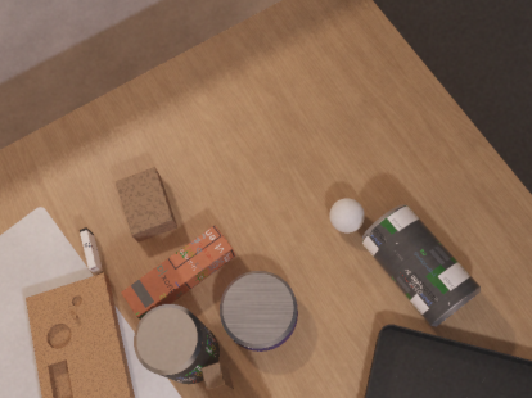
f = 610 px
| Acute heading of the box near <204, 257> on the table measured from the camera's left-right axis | 37 deg |
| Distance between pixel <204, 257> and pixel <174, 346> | 140 mm |
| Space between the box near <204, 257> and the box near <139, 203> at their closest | 37 mm |
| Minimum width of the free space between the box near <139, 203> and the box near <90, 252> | 49 mm |
